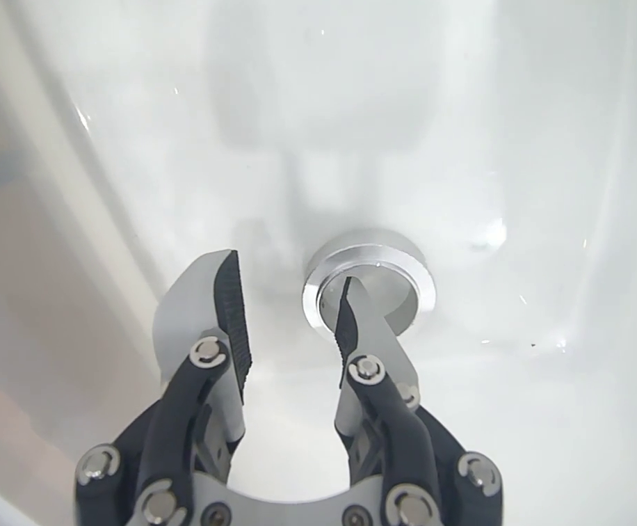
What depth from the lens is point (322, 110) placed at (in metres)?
0.127

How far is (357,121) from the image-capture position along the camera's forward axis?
129mm

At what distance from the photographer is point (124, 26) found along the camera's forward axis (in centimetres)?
11.3

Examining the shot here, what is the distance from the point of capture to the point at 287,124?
12.9cm

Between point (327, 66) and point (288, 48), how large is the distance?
0.015 metres

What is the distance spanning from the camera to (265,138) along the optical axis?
0.432 feet

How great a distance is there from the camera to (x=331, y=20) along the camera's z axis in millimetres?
114

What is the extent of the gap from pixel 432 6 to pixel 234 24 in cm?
6.6

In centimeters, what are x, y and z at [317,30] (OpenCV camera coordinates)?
(0.0, -7.8, 11.6)

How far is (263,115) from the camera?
0.128 metres

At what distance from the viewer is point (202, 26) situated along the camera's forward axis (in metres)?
0.114

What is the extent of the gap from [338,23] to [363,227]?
0.242 ft

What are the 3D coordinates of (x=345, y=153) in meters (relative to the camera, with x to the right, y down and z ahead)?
(0.011, -0.043, 0.134)

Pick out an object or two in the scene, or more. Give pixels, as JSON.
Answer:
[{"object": "metal ring", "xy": [369, 250]}, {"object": "white tray", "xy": [478, 90]}]

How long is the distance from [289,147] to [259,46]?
3.5 cm
